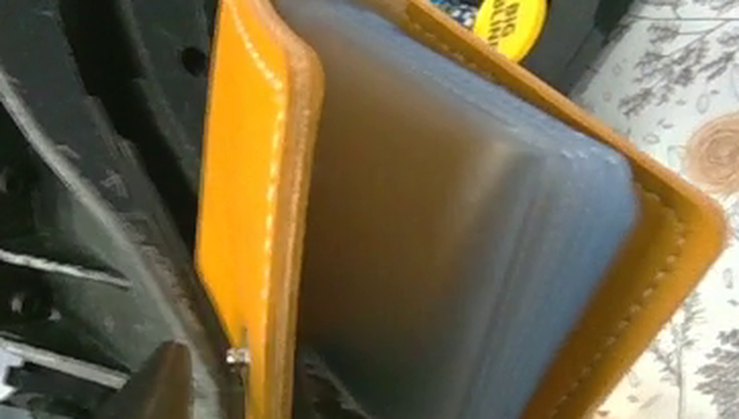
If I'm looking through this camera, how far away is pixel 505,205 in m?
0.117
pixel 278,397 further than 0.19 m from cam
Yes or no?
No.
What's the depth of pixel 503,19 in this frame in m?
0.470
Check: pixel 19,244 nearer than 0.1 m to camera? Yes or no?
No.
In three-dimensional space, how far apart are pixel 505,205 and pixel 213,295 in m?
0.068
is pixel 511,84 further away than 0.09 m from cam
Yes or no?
Yes.
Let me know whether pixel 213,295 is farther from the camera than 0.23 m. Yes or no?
No.
